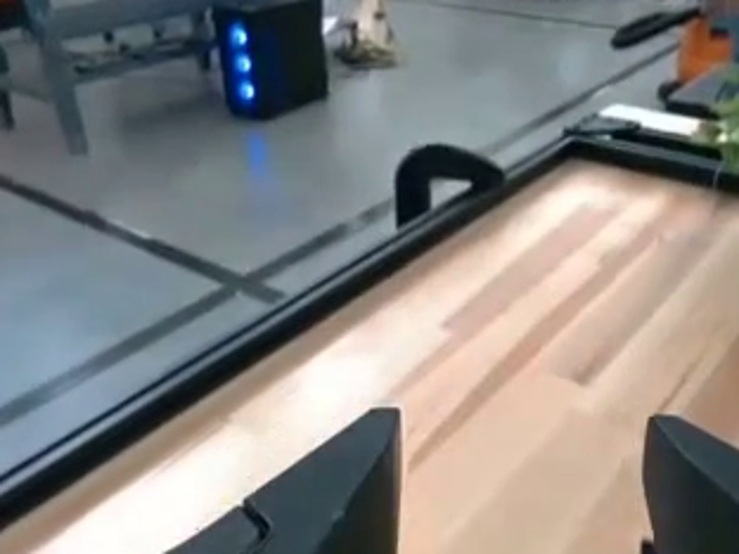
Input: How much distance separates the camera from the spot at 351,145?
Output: Approximately 3408 mm.
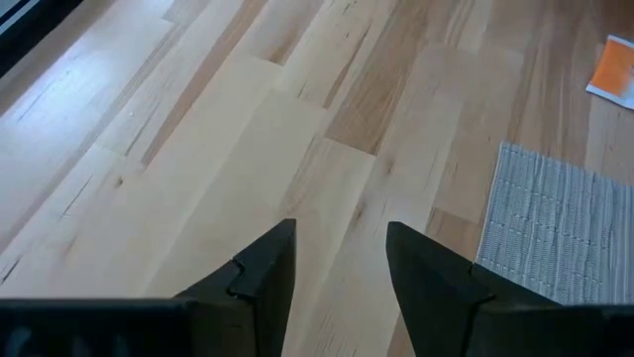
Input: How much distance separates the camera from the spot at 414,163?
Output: Approximately 213 mm.
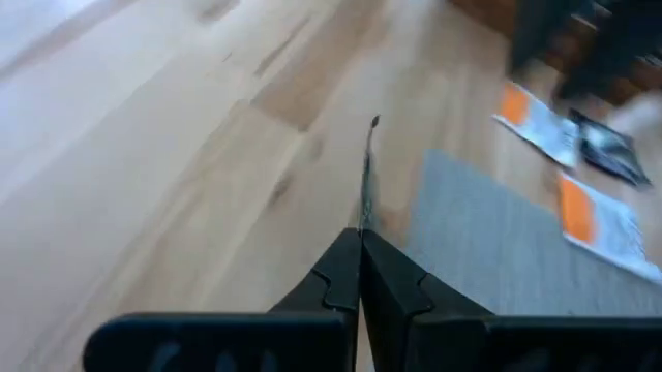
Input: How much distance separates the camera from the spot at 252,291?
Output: Approximately 149 mm.
